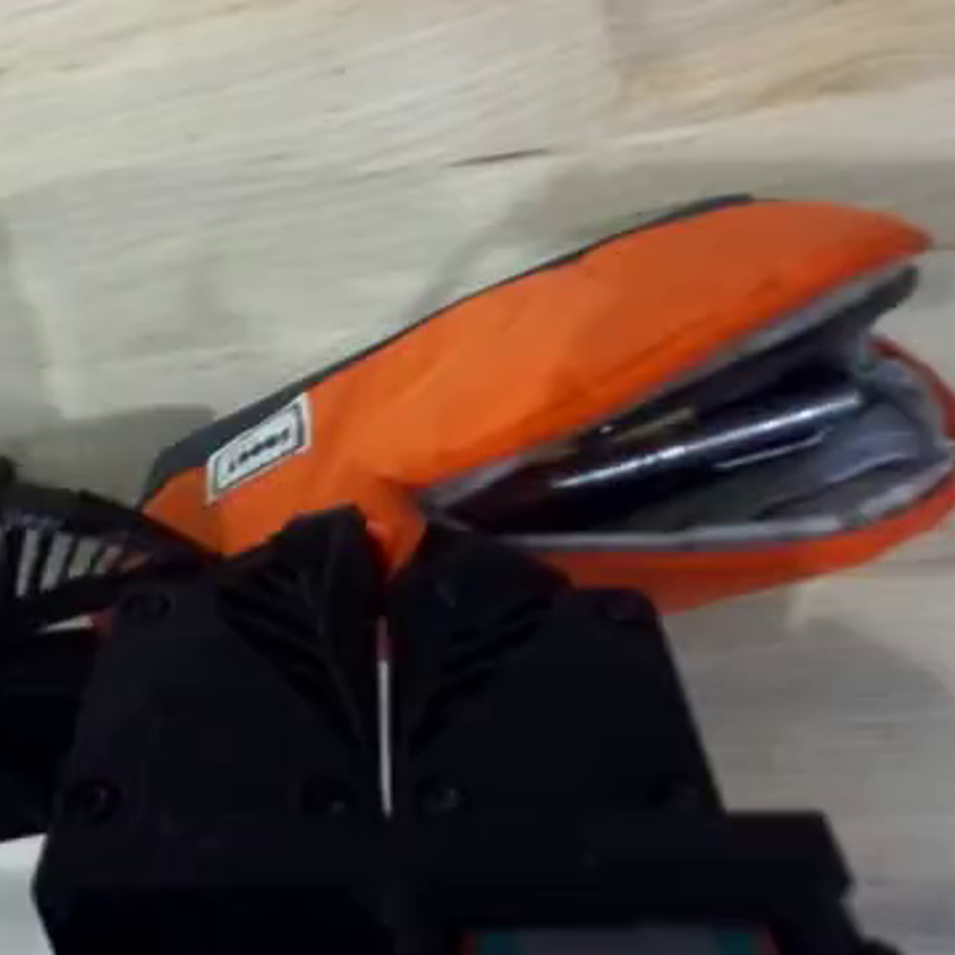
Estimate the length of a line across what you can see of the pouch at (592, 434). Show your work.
Real size ≈ 18.4 cm
Edges: (200, 543), (900, 349)
Size in the image = √((900 - 200)² + (543 - 349)²) = 726 px
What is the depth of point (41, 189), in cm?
32.7
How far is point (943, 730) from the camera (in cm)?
28.4
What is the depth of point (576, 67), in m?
0.283
